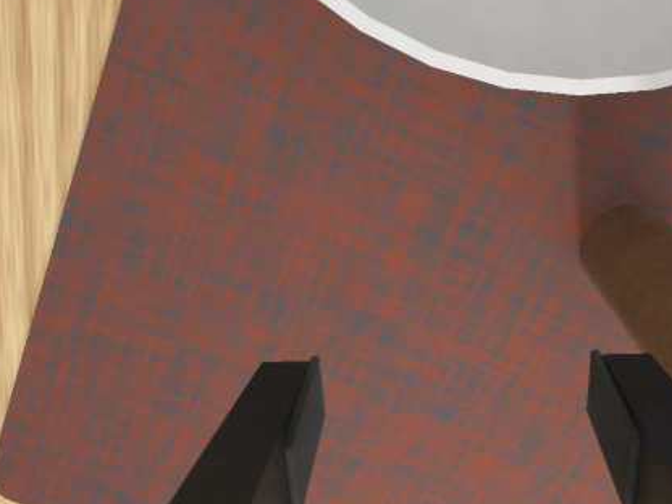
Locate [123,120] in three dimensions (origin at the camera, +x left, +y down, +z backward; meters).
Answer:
(0.056, -0.036, -0.179)

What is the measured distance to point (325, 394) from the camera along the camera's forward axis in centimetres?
20.5

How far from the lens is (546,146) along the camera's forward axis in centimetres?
16.9

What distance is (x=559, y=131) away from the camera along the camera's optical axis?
0.548 feet

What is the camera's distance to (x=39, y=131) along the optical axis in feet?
0.602

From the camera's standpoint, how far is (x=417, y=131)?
171 mm

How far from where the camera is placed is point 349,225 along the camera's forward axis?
0.183 metres

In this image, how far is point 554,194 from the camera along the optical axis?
6.84 inches

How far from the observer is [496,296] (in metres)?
0.187

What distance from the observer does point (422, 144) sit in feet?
0.566
